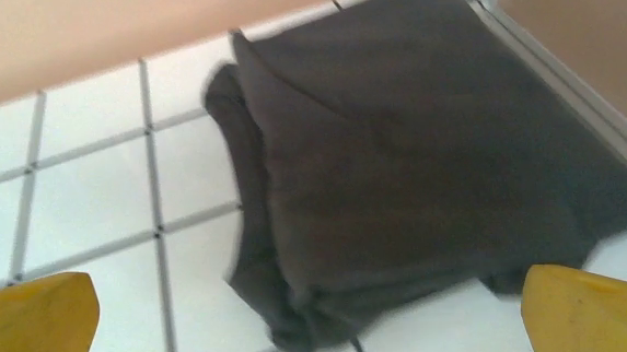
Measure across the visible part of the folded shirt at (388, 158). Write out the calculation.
Physical size ≈ 27.6 cm
Endpoints: (240, 200), (599, 99)
Size in the image = √((599 − 240)² + (200 − 99)²) = 373 px
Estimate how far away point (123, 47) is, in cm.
41.6
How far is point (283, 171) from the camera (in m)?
0.276
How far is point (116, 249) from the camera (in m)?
0.288
